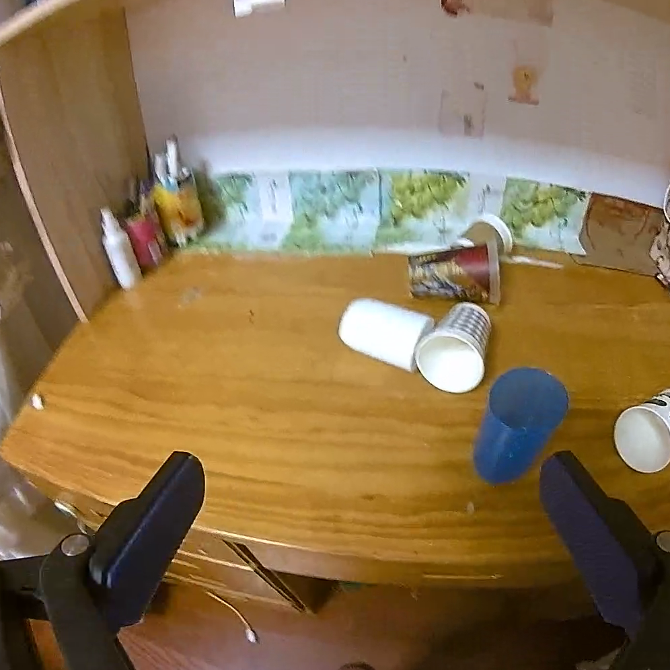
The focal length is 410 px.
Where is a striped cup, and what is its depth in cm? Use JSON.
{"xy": [457, 346], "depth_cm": 39.9}
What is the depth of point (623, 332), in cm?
49.1
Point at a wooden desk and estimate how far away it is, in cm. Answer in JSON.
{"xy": [232, 413], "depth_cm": 40.5}
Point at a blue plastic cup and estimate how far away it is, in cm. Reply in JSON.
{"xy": [518, 423], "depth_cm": 28.3}
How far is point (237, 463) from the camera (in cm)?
36.2
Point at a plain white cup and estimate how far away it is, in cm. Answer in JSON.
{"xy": [383, 332], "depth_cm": 42.6}
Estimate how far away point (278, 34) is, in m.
0.484
